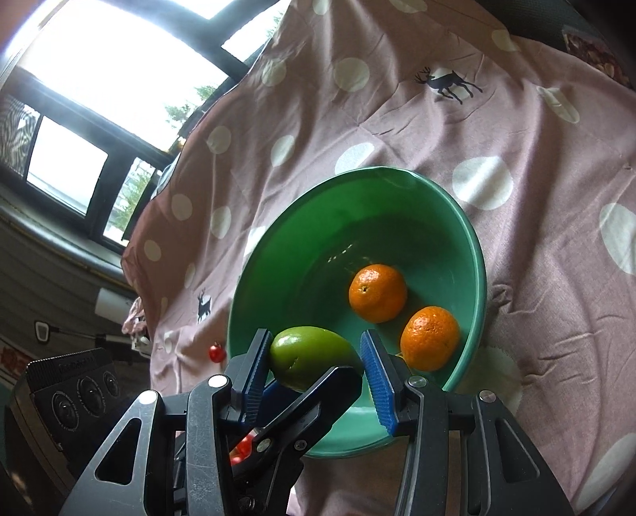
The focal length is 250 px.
**Question:** how far apart the darker green fruit at (306, 353) and the green bowl at (437, 230)
Use inches. Number only.
**Answer:** 5.2

**Question:** Which is the more distant of the surface at (382, 142) and the darker green fruit at (306, 353)?
**Answer:** surface at (382, 142)

**Question:** Guess how far the green bowl at (437, 230) is from the lens. Use inches. Number only.
**Answer:** 6.5

**Question:** Need depth of the surface at (310, 164) from the camera. Use inches. Number only.
**Answer:** 15.0

